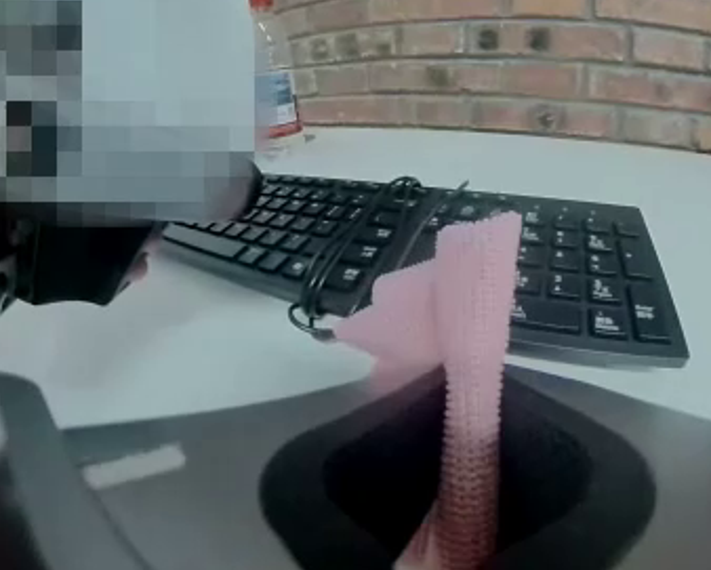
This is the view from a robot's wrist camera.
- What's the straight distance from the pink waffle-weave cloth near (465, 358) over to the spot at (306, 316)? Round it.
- roughly 11 cm
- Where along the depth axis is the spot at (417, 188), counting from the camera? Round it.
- roughly 23 cm
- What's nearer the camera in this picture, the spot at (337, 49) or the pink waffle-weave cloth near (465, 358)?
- the pink waffle-weave cloth near (465, 358)
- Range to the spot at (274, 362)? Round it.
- roughly 17 cm
